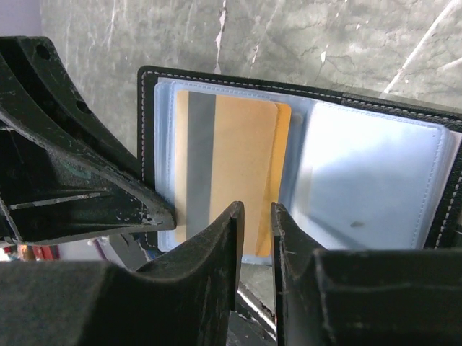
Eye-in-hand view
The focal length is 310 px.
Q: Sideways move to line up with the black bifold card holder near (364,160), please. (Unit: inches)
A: right: 1.8
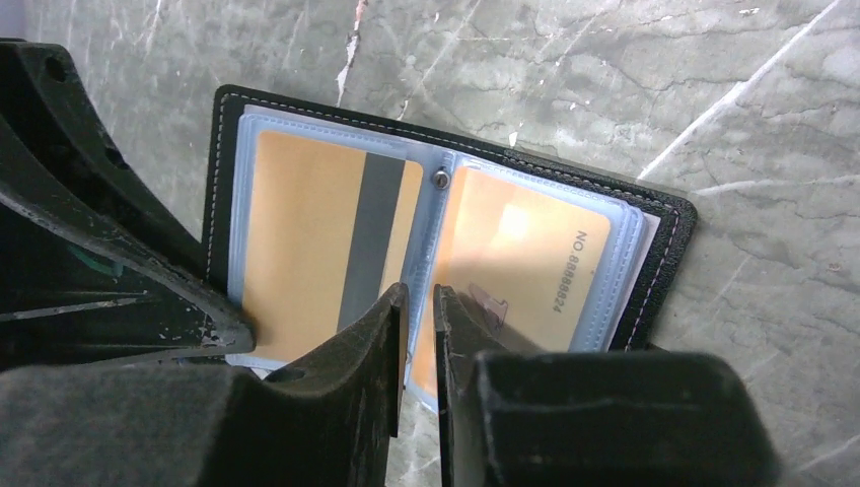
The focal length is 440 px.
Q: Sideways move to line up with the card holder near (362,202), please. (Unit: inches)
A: left: 0.8
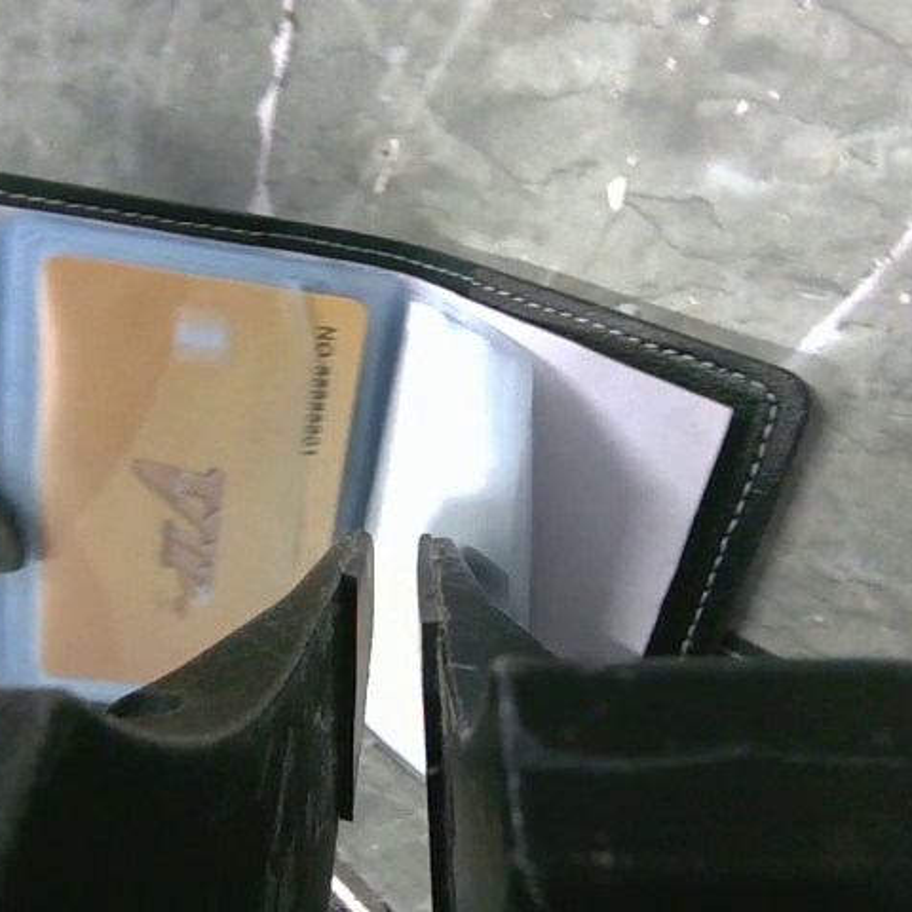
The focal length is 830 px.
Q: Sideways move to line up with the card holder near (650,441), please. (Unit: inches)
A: right: 1.5
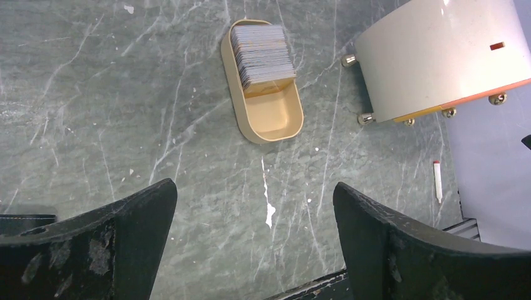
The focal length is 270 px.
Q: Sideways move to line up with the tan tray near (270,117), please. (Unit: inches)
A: right: 0.5
